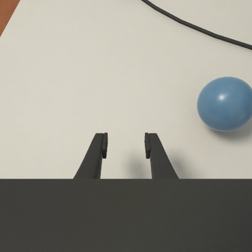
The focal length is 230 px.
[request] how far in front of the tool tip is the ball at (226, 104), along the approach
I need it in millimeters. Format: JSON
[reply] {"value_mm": 6}
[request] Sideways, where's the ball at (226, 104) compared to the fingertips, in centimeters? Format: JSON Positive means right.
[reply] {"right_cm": 6.5}
